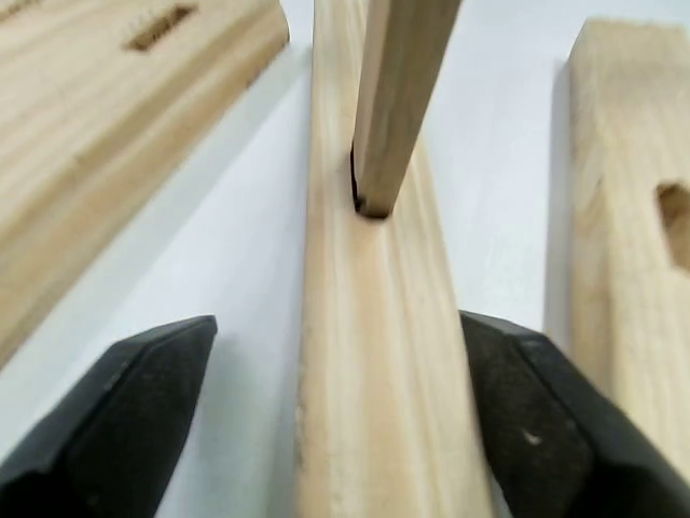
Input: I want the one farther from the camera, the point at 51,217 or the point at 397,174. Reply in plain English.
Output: My answer is the point at 51,217.
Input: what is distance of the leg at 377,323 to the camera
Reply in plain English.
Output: Close to 8.1 cm.
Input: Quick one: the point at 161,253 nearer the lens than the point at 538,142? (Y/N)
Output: Y
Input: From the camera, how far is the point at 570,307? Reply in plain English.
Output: Somewhere near 11.0 cm.
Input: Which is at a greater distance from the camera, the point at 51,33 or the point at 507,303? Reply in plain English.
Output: The more distant is the point at 51,33.
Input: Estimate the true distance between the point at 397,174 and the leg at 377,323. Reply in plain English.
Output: Around 3.7 cm, point to point.
